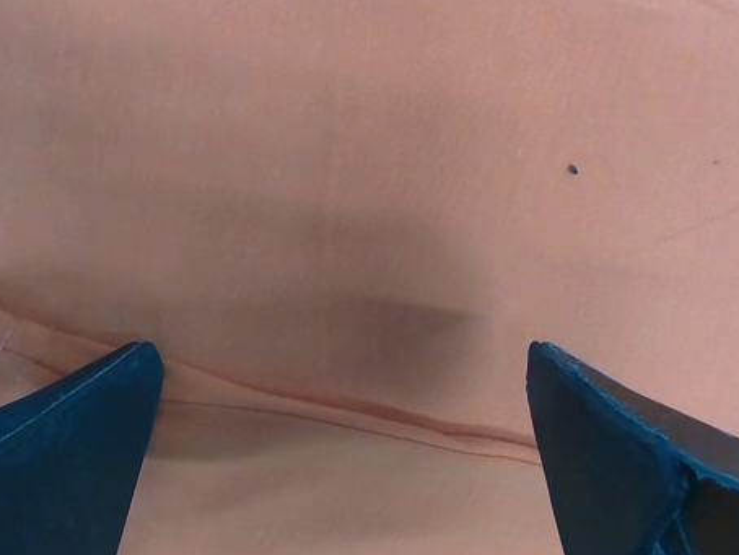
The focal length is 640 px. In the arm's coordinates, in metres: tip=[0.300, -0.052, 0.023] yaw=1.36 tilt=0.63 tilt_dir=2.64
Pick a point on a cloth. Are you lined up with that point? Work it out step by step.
Cloth: at (254, 114)
Going straight down, the gripper lands at: (331, 334)
Offset right in the image ≈ -0.017 m
Offset up in the image ≈ 0.055 m
Image right, in the arm's axes = (cos(yaw), sin(yaw)) = (cos(1.36), sin(1.36)) = (0.209, 0.978)
Image up, in the arm's axes = (-sin(yaw), cos(yaw)) = (-0.978, 0.209)
Move = offset right * image right + offset up * image up = -0.017 * (0.209, 0.978) + 0.055 * (-0.978, 0.209) = (-0.057, -0.005) m
New position = tip + move = (0.300, -0.052) + (-0.057, -0.005) = (0.243, -0.057) m
Distance to move = sqrt((-0.057)^2 + (-0.005)^2) = 0.057 m
Lined up (within 0.02 m)? 0.057 >= 0.02, so no
